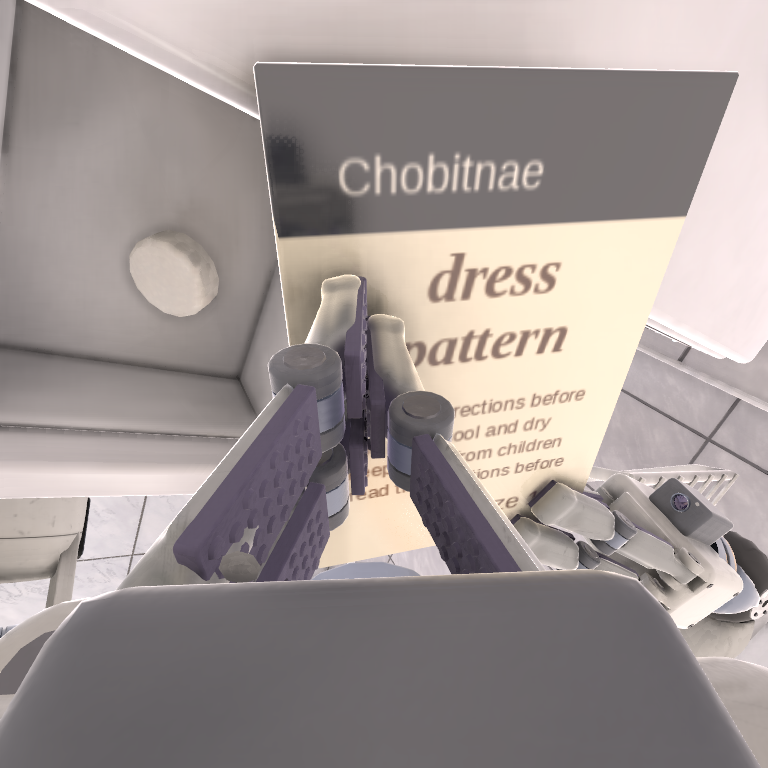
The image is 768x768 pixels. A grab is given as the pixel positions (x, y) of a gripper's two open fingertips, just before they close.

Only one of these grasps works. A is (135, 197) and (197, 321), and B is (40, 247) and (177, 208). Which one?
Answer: A

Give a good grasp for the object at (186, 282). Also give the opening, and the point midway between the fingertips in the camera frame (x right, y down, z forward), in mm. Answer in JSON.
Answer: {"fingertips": [[106, 281], [229, 248]], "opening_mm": 58, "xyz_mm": [-104, -58, 213]}

